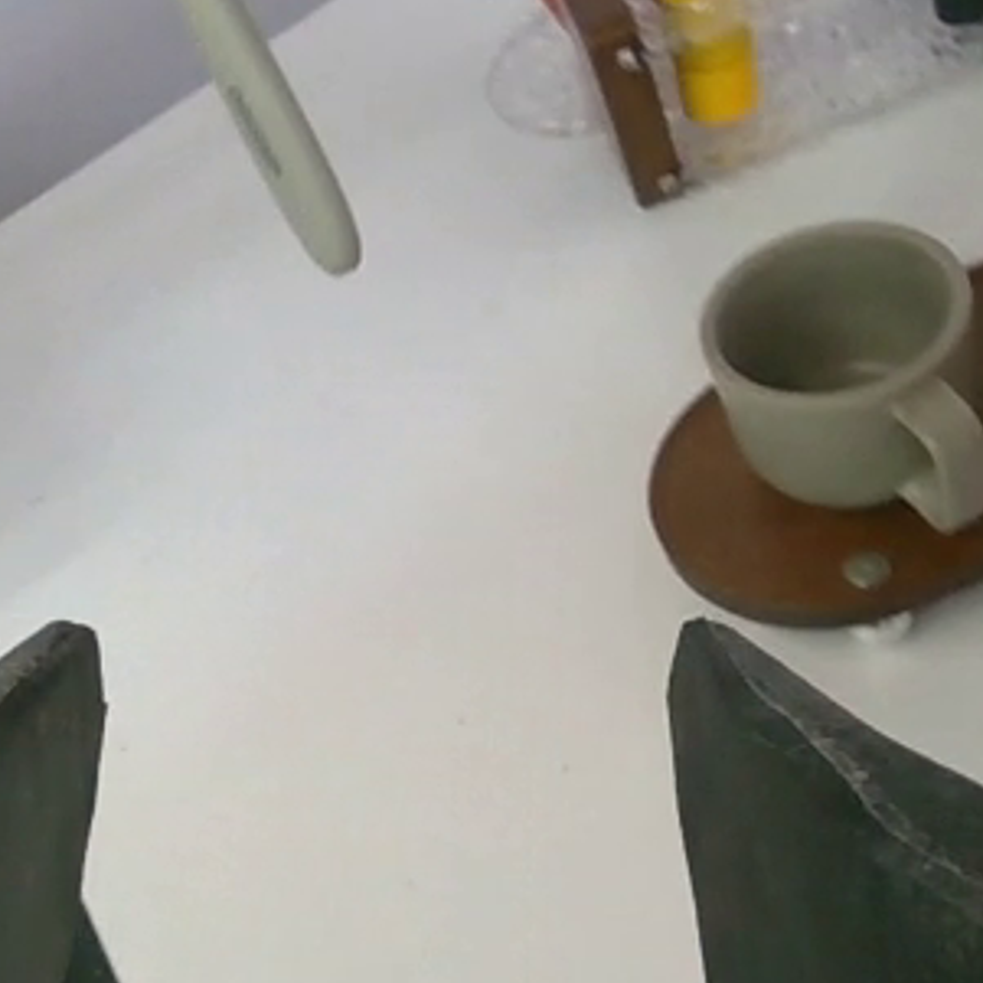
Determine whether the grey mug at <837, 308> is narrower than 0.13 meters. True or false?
true

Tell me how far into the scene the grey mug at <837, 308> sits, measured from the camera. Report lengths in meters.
0.381 meters

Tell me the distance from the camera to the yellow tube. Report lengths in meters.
0.525 meters

